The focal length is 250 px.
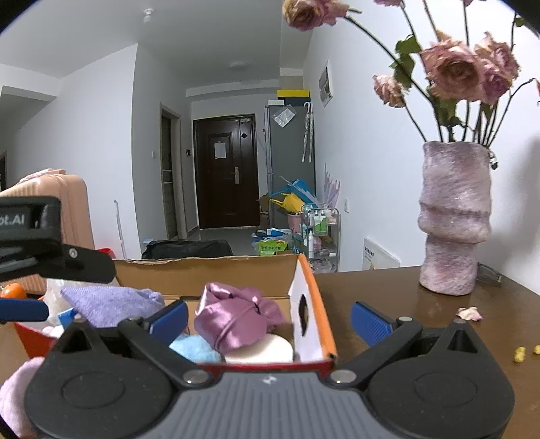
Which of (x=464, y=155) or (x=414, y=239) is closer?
(x=464, y=155)

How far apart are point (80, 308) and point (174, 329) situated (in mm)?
120

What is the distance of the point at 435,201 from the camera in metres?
0.313

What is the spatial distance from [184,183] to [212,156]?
858 millimetres

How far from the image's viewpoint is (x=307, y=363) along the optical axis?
0.140 m

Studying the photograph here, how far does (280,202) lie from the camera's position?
261.7 cm

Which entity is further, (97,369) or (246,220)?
(246,220)

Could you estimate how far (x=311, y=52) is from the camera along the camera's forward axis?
221.7cm

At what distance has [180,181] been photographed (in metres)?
3.763

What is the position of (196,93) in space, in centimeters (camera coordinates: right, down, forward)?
(-133.0, -271.1, 379.3)

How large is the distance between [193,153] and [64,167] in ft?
8.311

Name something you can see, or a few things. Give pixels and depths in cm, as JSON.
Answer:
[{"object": "vase", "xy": [454, 220], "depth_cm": 29.1}, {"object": "light blue sponge", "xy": [194, 348], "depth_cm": 20.8}]

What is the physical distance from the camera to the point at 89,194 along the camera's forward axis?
2.332 meters

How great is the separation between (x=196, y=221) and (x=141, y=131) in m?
2.420

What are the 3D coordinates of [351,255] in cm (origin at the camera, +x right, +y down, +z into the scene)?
(53.9, 8.0, 162.3)

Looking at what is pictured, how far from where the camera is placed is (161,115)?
3093 millimetres

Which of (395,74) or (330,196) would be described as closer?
(395,74)

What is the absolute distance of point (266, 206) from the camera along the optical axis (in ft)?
13.957
